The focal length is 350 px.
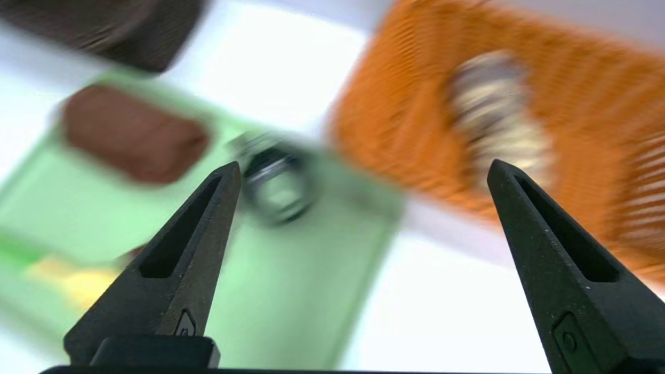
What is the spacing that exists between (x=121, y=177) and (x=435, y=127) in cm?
31.7

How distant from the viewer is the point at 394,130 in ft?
1.153

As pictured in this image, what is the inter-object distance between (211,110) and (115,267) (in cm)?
18.7

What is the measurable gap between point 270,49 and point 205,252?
0.381 meters

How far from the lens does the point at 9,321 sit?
1.039ft

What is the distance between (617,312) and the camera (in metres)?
0.067

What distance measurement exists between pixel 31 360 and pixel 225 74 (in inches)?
13.23

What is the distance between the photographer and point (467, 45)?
340 millimetres

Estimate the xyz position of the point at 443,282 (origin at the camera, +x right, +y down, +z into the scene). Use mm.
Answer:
(100, 86, 310)

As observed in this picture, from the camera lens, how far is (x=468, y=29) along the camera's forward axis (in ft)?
1.069

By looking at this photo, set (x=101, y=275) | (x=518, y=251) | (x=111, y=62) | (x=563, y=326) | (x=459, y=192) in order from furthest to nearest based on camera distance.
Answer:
1. (x=111, y=62)
2. (x=101, y=275)
3. (x=459, y=192)
4. (x=518, y=251)
5. (x=563, y=326)

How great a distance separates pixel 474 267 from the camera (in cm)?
31.4

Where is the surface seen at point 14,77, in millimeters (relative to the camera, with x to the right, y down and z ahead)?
(-389, -134, 421)

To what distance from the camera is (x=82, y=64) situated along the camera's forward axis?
0.422 m

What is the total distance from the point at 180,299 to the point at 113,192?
0.343 m

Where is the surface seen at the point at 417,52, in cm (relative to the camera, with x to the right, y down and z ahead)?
(8.6, -13.7, 35.1)

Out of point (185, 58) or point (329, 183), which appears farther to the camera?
point (185, 58)

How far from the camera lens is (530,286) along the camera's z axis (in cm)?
9.5

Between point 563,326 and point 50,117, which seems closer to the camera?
point 563,326

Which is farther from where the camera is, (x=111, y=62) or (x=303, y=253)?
(x=111, y=62)

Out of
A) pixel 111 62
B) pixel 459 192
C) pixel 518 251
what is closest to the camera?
pixel 518 251

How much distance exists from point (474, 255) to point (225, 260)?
0.232 m

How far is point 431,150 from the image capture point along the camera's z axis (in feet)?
1.139
